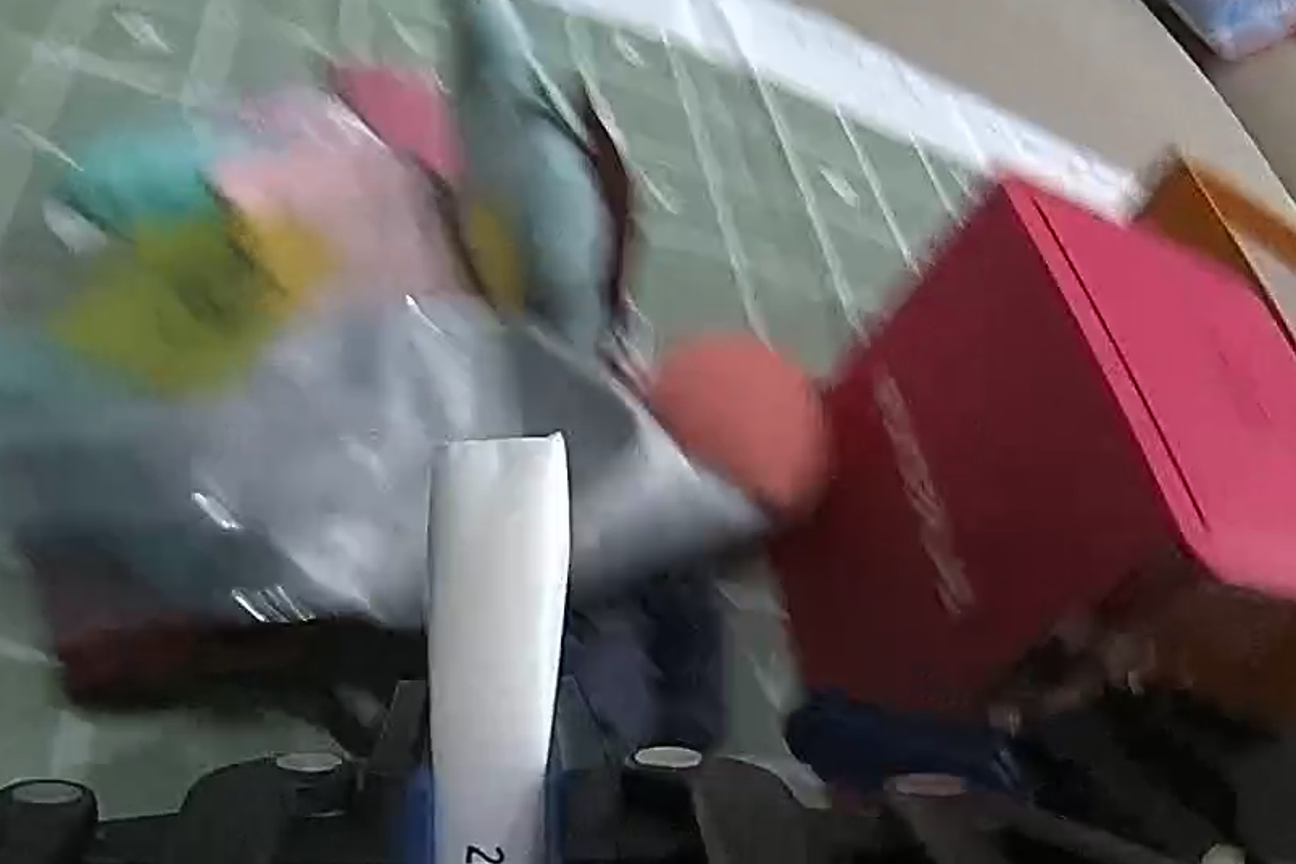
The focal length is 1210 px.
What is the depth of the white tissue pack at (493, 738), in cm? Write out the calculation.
True span ≈ 1.2 cm
Edges: (430, 737), (551, 739)
Span in the image = √((551 - 430)² + (739 - 737)²) = 121 px
Depth = focal length × true span / span in the image = 1210 × 1.2 / 121 = 12.0 cm
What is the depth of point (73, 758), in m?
0.209
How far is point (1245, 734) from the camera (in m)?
0.182
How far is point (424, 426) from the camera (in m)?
0.216
